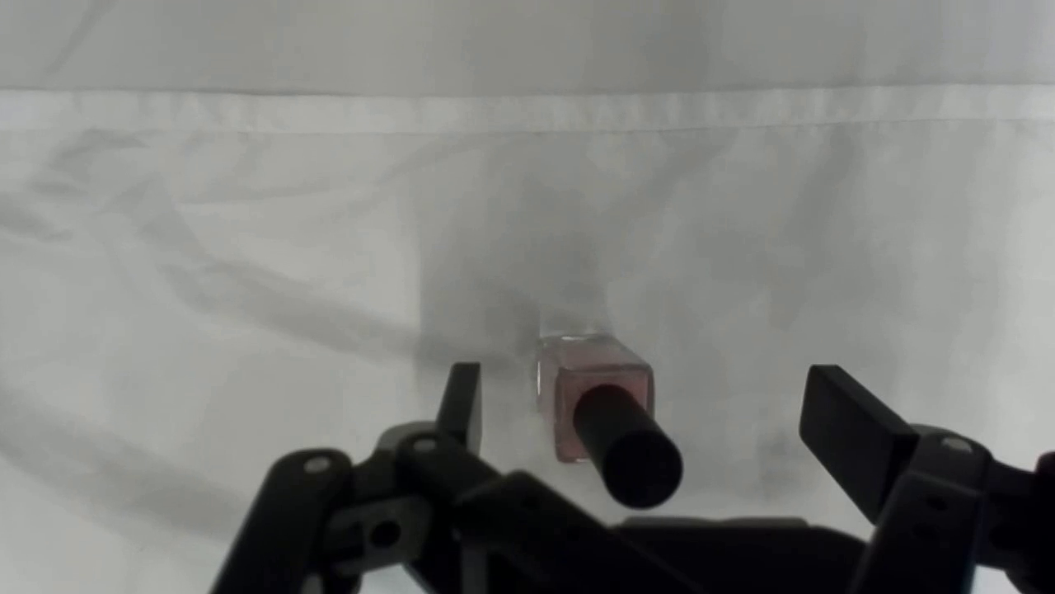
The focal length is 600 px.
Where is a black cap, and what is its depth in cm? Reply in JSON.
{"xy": [635, 456], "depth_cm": 12.8}
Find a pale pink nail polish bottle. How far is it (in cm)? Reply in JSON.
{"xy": [588, 361], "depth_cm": 16.7}
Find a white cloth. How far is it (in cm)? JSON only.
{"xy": [273, 250], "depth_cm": 19.0}
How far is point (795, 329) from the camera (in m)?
0.210
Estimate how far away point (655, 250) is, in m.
0.201
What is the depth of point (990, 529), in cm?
11.2
